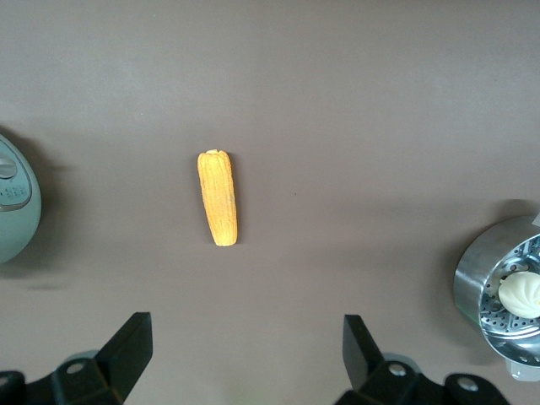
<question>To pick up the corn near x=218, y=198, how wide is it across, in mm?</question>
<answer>Probably around 49 mm.</answer>
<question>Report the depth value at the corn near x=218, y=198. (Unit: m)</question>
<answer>That's 0.500 m.</answer>
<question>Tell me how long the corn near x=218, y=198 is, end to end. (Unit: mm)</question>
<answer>It measures roughly 153 mm.</answer>
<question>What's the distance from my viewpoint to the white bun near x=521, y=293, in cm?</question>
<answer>54.0 cm, roughly.</answer>
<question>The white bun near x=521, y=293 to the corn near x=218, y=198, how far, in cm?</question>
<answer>Just about 52.6 cm.</answer>
